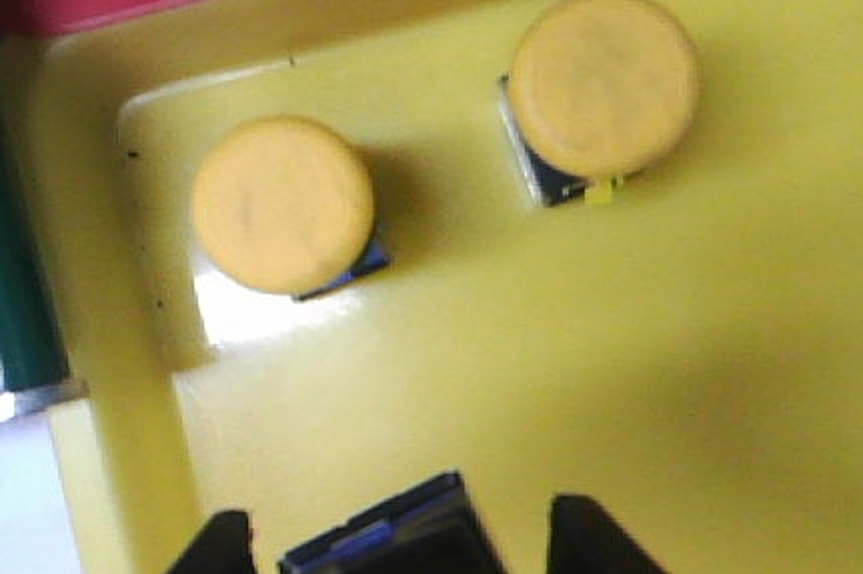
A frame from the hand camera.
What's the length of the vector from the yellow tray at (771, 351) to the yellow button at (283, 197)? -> Best guess: 14.5 centimetres.
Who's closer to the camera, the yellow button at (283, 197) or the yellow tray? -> That would be the yellow button.
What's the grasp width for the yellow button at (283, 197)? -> Around 3.7 centimetres across.
